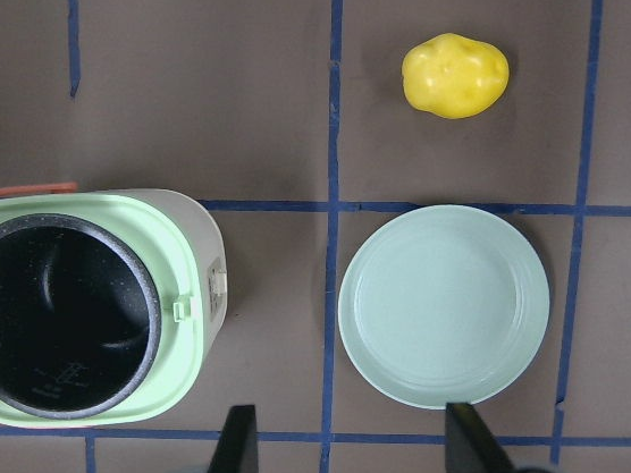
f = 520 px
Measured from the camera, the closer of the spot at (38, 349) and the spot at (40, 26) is the spot at (38, 349).
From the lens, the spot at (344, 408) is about 54.2 centimeters away.
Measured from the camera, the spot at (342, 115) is 49.9 centimeters away.
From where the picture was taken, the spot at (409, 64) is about 45.6 centimeters away.
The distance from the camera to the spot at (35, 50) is 49.2 centimeters.
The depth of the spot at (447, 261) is 51.1 centimeters.
